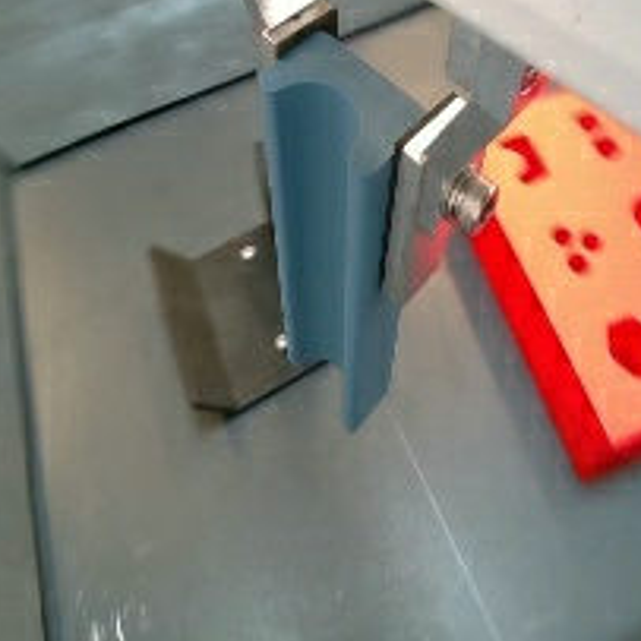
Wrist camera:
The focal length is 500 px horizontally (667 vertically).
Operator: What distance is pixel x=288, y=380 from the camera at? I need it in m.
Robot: 0.372m
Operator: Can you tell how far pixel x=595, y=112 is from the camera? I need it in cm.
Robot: 41.7cm
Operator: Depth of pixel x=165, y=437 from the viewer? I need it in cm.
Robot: 36.3cm
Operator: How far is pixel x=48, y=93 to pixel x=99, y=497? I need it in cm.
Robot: 32.4cm
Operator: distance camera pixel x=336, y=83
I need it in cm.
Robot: 12.3cm
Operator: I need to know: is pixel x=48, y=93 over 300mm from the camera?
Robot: yes
